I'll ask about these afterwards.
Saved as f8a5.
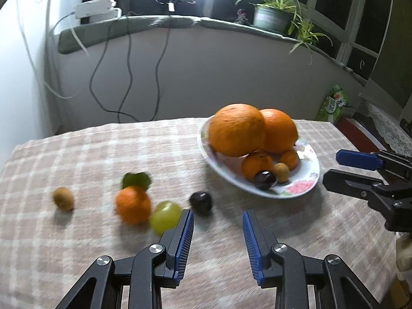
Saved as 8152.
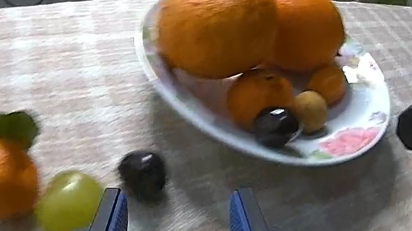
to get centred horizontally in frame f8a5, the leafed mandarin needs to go right.
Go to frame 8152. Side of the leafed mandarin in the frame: left.
